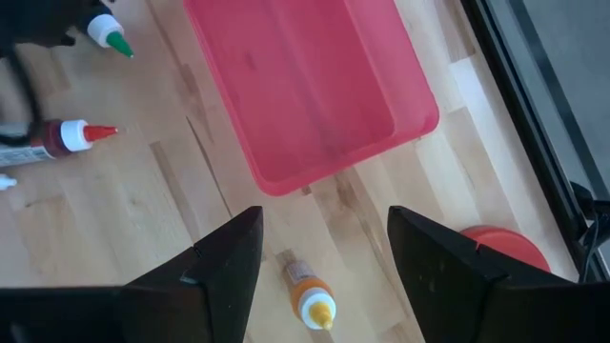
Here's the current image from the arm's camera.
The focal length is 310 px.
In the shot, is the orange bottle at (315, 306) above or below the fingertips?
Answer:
below
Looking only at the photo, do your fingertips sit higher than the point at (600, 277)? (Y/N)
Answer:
Y
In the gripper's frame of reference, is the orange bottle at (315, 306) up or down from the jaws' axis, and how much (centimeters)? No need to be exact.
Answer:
down by 12
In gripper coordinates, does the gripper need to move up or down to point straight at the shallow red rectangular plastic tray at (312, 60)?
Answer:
up
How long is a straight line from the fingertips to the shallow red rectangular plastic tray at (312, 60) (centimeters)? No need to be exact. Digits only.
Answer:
28
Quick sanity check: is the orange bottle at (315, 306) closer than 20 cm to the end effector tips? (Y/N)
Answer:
Y
